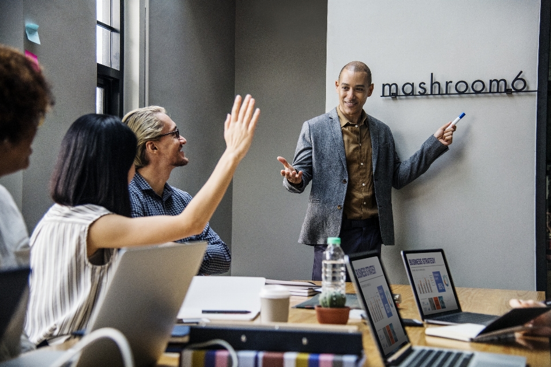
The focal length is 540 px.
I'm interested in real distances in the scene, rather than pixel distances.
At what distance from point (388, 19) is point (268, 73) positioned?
2.53 meters

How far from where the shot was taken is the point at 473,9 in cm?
303

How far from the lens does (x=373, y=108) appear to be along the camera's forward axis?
3.22 meters

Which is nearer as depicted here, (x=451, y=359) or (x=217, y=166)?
(x=451, y=359)

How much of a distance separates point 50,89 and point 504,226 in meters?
2.61

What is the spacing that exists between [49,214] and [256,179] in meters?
4.18

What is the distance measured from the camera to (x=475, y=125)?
9.93 ft

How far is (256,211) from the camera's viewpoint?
18.5 feet

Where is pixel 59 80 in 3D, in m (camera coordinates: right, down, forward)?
(-1.19, -0.57, 2.98)

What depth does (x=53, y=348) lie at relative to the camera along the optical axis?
43.7 inches

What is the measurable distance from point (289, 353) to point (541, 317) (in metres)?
0.87

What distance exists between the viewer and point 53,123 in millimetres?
2908

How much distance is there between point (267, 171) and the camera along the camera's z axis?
559cm

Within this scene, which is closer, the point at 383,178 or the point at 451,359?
the point at 451,359

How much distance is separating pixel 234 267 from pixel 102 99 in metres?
2.54

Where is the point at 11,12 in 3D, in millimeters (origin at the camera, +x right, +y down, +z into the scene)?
(-1302, -843, 2664)

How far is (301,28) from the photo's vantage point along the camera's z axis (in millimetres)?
5496

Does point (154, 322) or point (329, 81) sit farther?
point (329, 81)

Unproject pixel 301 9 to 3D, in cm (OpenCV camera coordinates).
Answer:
(26, -177, 549)

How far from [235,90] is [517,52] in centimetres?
324

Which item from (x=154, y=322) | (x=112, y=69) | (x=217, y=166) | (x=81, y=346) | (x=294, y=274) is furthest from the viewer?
(x=294, y=274)

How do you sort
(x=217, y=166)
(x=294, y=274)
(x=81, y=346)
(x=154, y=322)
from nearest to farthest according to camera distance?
(x=81, y=346) → (x=154, y=322) → (x=217, y=166) → (x=294, y=274)

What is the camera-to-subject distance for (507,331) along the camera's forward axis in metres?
1.30
